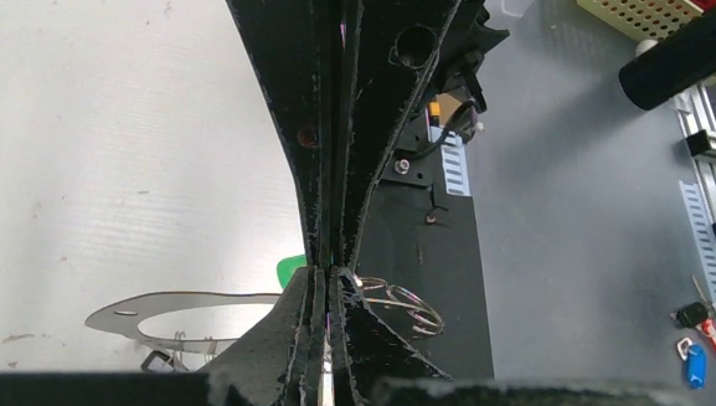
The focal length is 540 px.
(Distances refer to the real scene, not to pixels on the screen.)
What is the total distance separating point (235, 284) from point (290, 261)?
4.9 centimetres

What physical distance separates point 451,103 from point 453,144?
0.057 m

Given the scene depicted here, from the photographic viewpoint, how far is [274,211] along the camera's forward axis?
17.25 inches

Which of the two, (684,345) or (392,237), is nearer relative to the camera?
(392,237)

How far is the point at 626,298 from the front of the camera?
58.2 cm

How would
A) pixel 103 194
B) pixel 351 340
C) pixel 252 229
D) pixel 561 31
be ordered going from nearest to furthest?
pixel 351 340, pixel 103 194, pixel 252 229, pixel 561 31

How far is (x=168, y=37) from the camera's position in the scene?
45.4 centimetres

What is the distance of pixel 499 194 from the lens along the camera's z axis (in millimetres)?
556

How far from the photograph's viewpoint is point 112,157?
0.396 metres

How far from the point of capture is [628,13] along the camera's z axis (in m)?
0.736

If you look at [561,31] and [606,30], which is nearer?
[561,31]

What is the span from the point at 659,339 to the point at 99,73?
0.602 meters

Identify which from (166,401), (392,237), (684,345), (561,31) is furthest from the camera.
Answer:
(561,31)

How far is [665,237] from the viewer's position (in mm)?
649

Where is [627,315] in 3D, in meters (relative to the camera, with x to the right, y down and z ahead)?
(0.282, 0.119, 0.573)

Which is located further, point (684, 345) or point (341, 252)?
point (684, 345)

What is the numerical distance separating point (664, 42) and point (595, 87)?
0.093 meters

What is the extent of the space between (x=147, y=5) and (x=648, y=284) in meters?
0.586

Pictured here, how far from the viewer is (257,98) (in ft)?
1.548

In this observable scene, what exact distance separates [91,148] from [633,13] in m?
0.695

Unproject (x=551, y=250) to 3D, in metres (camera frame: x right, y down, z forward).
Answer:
(0.198, 0.049, 0.560)

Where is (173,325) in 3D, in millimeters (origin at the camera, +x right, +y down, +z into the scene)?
(-130, 86, 370)

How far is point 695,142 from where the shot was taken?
0.736m
